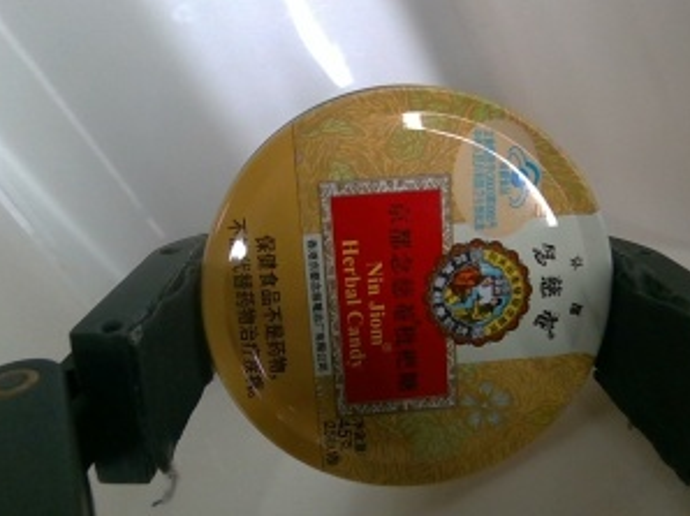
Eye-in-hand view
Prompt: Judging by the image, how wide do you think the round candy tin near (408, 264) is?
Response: 6.8 cm.

